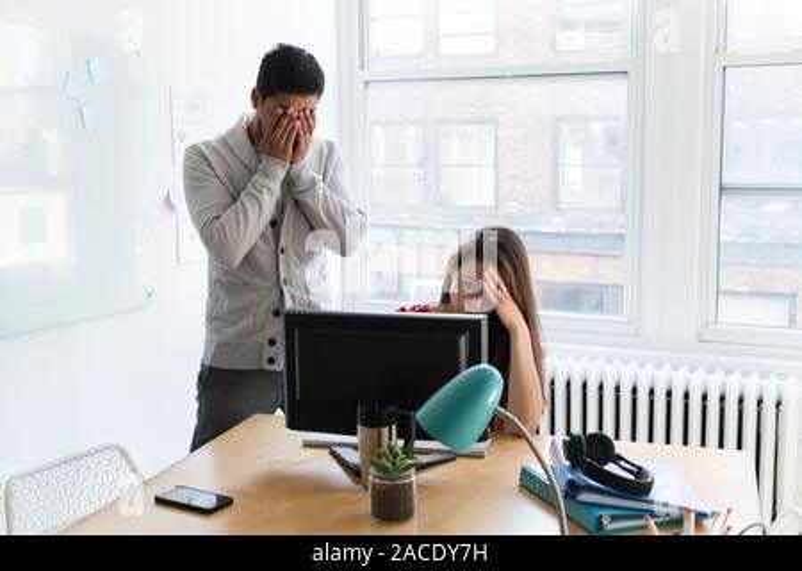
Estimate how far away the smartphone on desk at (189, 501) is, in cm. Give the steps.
Opposite edges: (157, 493), (226, 508)
True size ≈ 12.9 cm
Size in pixels = √((226 - 157)² + (508 - 493)²) = 71 px
Focal length ≈ 900 px
Distance from the camera = focal length · true size / size in pixels = 900 · 12.9 / 71 = 163.5 cm
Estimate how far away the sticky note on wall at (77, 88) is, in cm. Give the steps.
Opposite edges: (76, 71), (76, 100)
True size ≈ 7.7 cm
Size in pixels = 100 - 71 = 29 px
Distance from the camera = focal length · true size / size in pixels = 900 · 7.7 / 29 = 239.0 cm
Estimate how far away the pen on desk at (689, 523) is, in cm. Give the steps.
Opposite edges: (690, 508), (687, 535)
True size ≈ 4.4 cm
Size in pixels = √((690 - 687)² + (535 - 508)²) = 27 px
Distance from the camera = focal length · true size / size in pixels = 900 · 4.4 / 27 = 146.7 cm
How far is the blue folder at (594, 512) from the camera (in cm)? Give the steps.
Opposite edges: (523, 465), (665, 526)
True size ≈ 25.7 cm
Size in pixels = √((665 - 523)² + (526 - 465)²) = 155 px
Distance from the camera = focal length · true size / size in pixels = 900 · 25.7 / 155 = 149.2 cm
